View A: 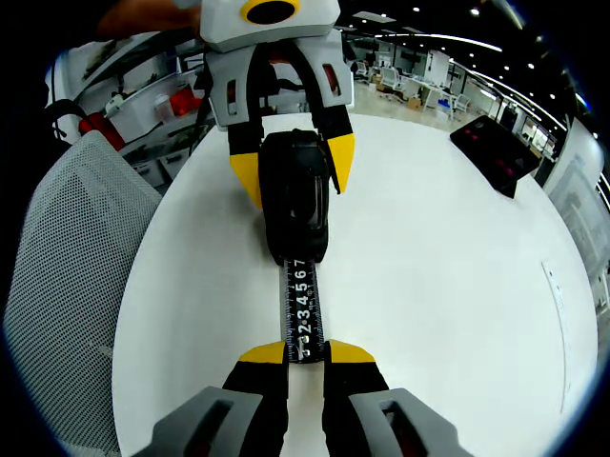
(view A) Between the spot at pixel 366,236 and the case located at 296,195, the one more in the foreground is the case located at 296,195.
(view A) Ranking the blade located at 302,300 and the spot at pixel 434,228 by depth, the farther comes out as the spot at pixel 434,228.
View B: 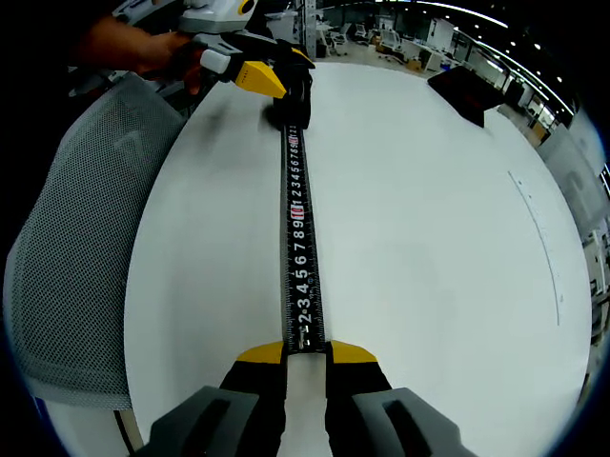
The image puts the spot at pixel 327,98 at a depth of 26.8 cm.
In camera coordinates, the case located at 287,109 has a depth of 19.9 cm.
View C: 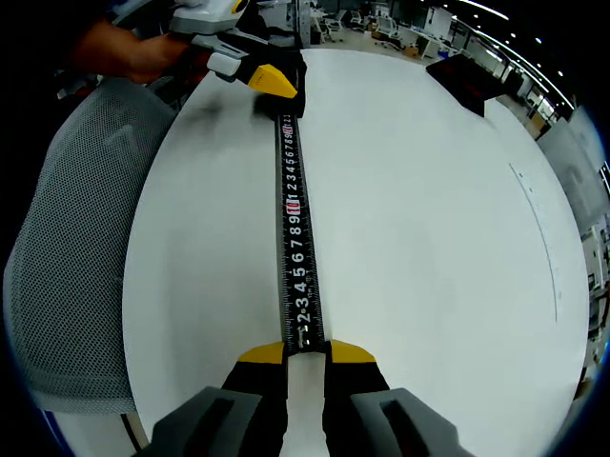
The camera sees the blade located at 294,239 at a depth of 13.8 cm.
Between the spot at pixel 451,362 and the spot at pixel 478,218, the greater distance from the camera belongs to the spot at pixel 478,218.
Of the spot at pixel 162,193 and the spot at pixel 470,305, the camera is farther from the spot at pixel 162,193.
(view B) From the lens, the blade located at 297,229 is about 14.3 cm away.
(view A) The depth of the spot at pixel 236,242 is 18.3 cm.
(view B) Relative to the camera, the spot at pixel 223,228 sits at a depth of 16.4 cm.
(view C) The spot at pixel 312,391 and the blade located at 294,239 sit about 10.8 cm from each other.
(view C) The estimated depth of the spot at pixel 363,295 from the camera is 13.5 cm.
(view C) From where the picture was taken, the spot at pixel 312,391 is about 11.0 cm away.
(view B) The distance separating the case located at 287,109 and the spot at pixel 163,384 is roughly 30.7 cm.
